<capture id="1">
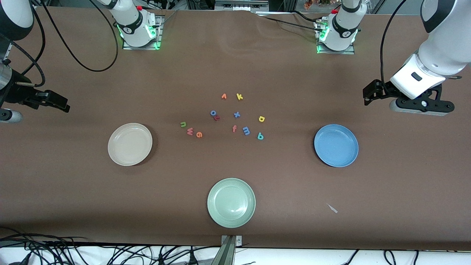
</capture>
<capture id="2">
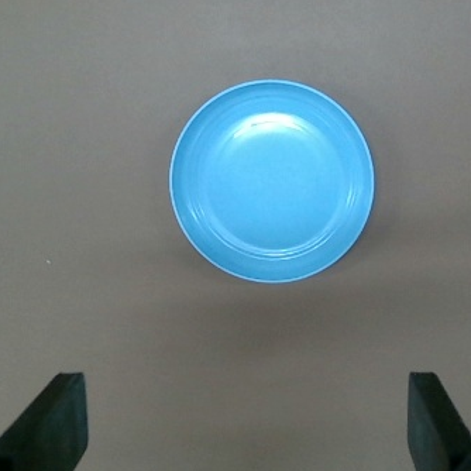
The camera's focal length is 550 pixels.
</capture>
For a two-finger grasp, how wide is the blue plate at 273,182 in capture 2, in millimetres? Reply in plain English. The blue plate at 273,182 in capture 2 is roughly 200 millimeters across.
